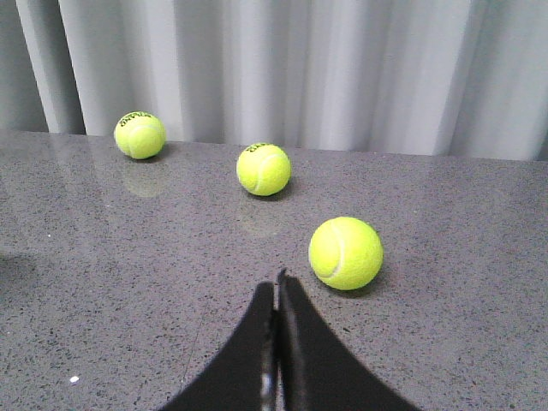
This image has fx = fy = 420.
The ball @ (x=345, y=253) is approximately 2.7 inches in width.
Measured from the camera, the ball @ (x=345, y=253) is 14.4 inches away.
